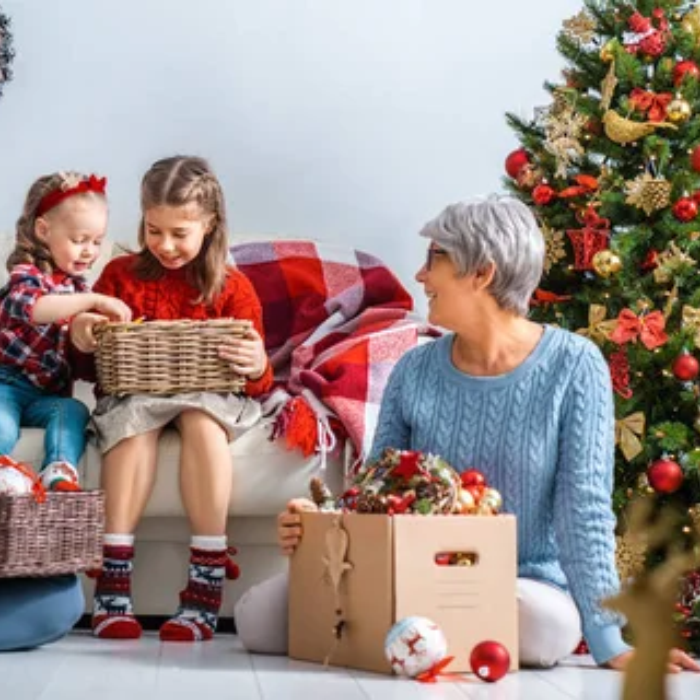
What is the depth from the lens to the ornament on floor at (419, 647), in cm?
209.6
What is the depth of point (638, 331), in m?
2.92
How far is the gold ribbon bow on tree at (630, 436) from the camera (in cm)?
290.6
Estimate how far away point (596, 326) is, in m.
2.97
